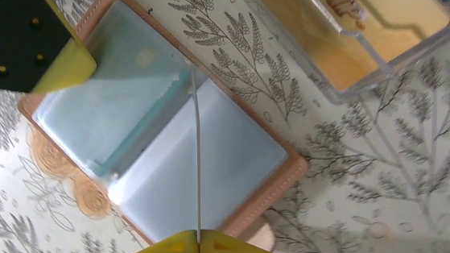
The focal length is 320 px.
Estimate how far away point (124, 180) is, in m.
0.19
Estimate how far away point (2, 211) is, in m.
0.23
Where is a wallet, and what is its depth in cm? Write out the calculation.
Location: (125, 126)
Opposite edges: (103, 189), (211, 73)
Apparent size = √((211 − 103)² + (189 − 73)²) = 158 px
Real size ≈ 9.8 cm
Depth = focal length × real size ÷ apparent size = 320 × 9.8 ÷ 158 = 19.8 cm
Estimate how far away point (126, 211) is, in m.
0.19
